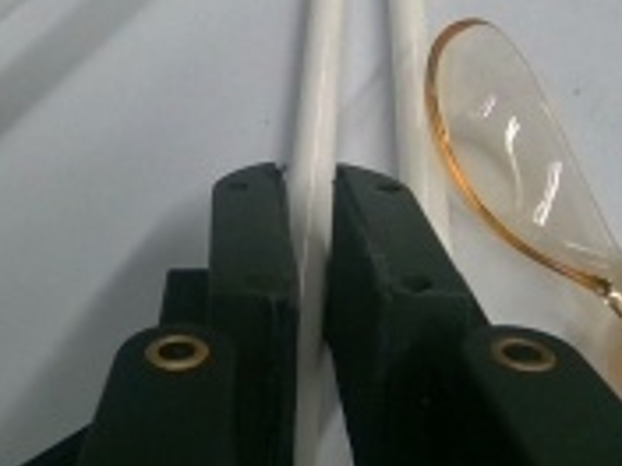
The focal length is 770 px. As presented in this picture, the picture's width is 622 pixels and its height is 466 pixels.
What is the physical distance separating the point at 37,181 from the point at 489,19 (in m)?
0.088

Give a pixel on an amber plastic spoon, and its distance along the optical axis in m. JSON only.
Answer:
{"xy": [549, 199], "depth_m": 0.131}

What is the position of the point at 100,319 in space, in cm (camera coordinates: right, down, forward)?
(-3.0, 1.2, 10.7)

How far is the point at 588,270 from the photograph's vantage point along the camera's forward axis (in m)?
0.125

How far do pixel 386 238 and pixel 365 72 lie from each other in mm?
60

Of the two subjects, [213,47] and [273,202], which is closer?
[273,202]

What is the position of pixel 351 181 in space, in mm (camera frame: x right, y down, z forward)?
(5, -6, 95)

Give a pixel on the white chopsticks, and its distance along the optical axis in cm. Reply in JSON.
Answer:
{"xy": [323, 26], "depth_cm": 13.7}

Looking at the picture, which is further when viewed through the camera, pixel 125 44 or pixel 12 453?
pixel 125 44

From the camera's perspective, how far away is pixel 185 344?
0.069 metres

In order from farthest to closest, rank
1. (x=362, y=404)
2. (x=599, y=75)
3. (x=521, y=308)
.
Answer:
(x=599, y=75)
(x=521, y=308)
(x=362, y=404)

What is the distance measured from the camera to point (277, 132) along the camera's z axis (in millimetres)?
126

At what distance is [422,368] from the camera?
75mm

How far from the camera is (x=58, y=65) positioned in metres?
0.124

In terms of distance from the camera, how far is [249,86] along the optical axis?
0.129 metres

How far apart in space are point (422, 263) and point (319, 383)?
24 millimetres

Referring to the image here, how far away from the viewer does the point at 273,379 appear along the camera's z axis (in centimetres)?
7.6

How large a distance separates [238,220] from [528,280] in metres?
0.056

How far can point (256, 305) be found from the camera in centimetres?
7.3
